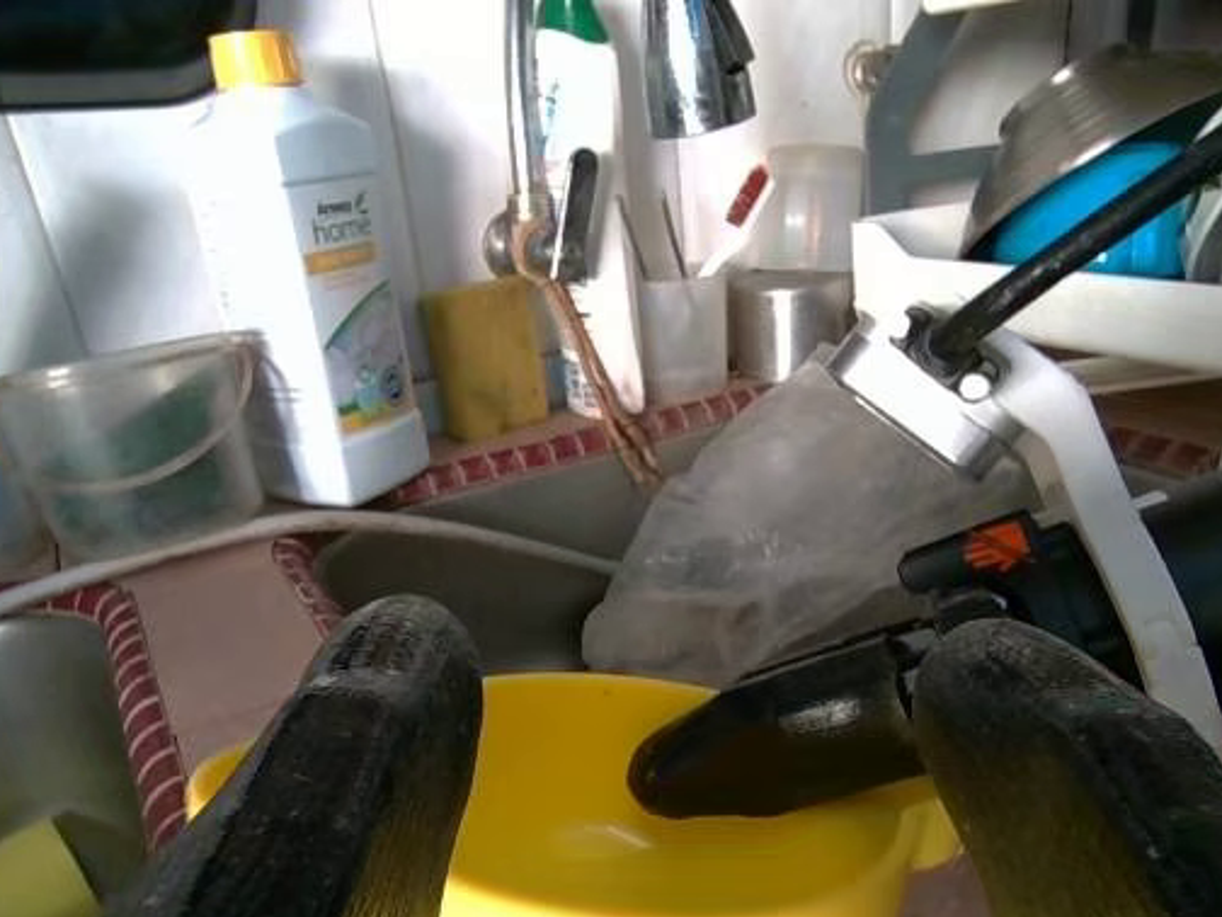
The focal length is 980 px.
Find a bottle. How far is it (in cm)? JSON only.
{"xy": [280, 183], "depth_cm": 44.7}
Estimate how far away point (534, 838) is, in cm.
22.1
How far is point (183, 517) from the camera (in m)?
0.458
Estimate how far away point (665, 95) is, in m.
0.440
